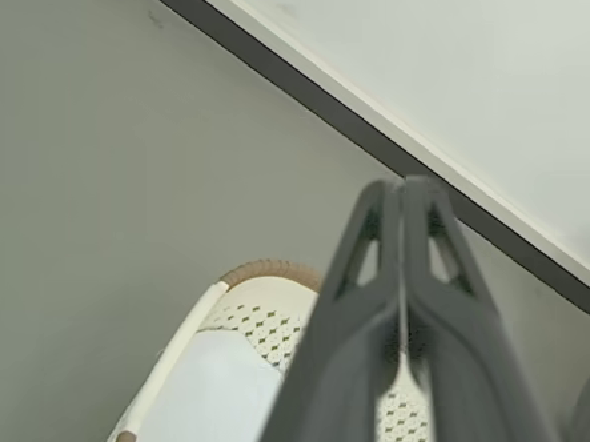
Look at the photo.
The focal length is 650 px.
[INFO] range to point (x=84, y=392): 21.0 inches.
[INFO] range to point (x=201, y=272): 25.4 inches.
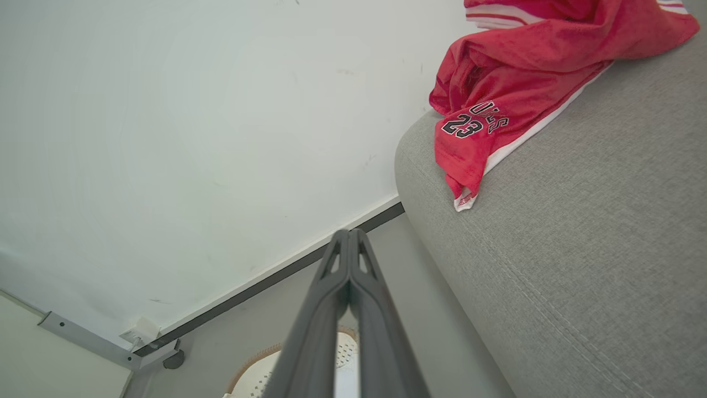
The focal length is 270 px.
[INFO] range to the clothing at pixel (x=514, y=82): 9.9 inches.
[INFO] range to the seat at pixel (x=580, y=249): 7.2 inches.
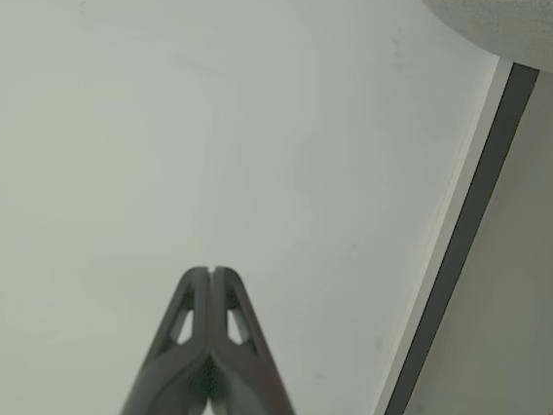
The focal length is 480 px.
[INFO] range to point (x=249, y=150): 26.9 inches.
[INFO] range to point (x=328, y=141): 27.7 inches.
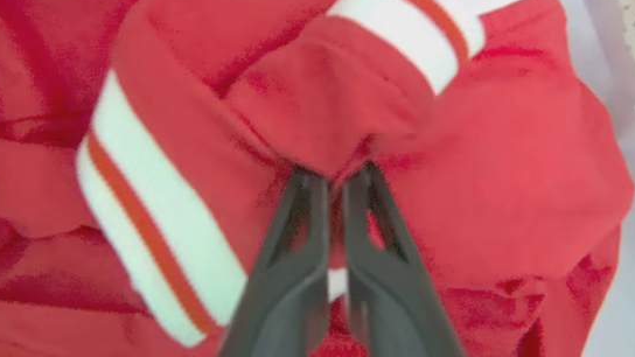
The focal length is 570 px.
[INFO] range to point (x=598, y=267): 6.2 inches.
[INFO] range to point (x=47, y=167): 5.6 inches.
